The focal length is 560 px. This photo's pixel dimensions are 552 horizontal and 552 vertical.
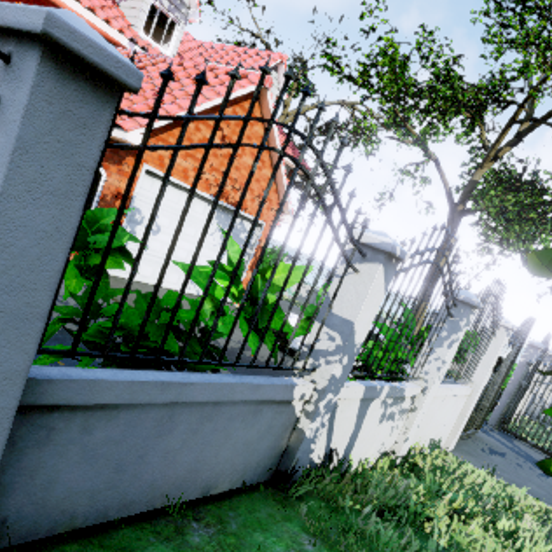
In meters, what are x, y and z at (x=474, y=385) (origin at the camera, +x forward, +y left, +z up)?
(10.39, -3.58, -2.06)

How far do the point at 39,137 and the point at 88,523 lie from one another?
217 centimetres

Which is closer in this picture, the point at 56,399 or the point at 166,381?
the point at 56,399

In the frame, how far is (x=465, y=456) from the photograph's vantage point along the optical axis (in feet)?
34.6

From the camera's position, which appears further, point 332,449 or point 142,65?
point 142,65

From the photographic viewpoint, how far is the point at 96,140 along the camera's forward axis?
2123mm

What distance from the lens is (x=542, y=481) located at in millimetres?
11125

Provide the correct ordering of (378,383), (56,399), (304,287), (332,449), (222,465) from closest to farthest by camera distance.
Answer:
(56,399), (222,465), (332,449), (378,383), (304,287)

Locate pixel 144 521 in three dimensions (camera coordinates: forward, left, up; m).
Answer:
(3.26, 0.83, -1.55)

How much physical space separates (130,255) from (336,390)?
2121 mm

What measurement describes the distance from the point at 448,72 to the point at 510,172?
6.96 metres

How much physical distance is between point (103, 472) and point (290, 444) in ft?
7.07

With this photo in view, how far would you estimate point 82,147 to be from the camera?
208 centimetres

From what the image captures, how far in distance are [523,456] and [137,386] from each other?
40.9ft

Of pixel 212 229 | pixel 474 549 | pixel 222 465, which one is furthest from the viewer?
pixel 212 229

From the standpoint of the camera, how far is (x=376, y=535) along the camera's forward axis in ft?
14.8

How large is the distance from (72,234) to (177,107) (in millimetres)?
10898

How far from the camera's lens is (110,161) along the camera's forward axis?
12299 millimetres

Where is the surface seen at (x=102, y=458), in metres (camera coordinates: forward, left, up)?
(2.89, 0.96, -1.01)

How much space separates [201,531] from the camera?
11.2 ft

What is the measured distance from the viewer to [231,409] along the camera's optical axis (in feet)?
12.5

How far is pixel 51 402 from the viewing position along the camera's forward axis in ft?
8.05

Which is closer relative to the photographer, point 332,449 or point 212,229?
point 332,449
